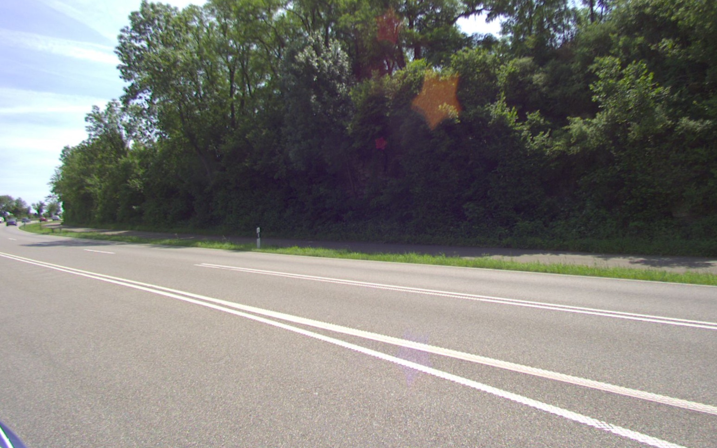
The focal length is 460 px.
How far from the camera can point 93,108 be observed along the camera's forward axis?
56339 millimetres

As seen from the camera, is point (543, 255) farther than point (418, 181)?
No

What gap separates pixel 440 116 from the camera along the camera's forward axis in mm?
20379

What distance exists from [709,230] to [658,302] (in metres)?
10.8

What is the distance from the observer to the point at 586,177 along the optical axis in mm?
18318

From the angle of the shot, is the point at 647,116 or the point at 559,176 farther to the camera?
the point at 559,176

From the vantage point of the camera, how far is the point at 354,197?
2926cm

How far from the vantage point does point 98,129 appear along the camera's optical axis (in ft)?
187

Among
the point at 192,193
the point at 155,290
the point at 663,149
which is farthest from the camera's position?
the point at 192,193

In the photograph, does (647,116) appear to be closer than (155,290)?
No

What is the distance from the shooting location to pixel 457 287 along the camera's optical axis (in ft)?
30.8

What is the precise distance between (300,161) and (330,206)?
3759 millimetres

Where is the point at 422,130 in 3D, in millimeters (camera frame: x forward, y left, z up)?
(21568, -3025, 4296)

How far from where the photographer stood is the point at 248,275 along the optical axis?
478 inches

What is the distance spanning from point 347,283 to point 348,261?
555cm

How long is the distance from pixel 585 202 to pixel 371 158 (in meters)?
11.1

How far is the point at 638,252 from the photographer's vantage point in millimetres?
16186

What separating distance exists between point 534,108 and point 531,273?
13831 mm

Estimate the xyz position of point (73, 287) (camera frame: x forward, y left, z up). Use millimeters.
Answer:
(10651, 6405, -1384)

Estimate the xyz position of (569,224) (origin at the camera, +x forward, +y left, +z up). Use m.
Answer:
(18.80, -8.70, -0.04)

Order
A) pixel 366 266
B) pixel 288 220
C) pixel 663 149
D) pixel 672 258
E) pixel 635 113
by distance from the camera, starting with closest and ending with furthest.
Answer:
1. pixel 366 266
2. pixel 672 258
3. pixel 663 149
4. pixel 635 113
5. pixel 288 220

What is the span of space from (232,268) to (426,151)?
11997mm

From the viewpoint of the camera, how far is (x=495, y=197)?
2146 cm
